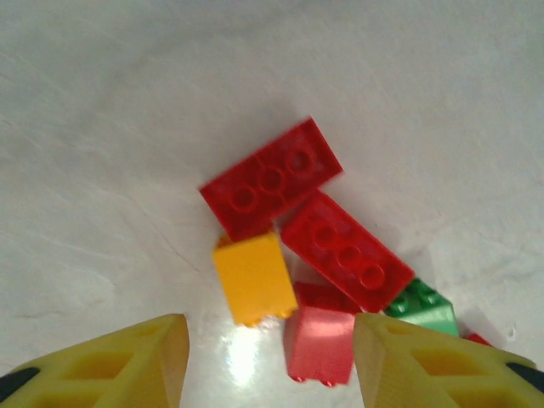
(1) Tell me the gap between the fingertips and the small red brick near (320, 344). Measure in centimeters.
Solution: 8.3
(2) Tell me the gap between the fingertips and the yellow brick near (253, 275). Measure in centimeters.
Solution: 6.4
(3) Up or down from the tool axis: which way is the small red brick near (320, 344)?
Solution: down
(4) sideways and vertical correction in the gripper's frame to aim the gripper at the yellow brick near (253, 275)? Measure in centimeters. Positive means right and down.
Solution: (-0.7, 2.6)
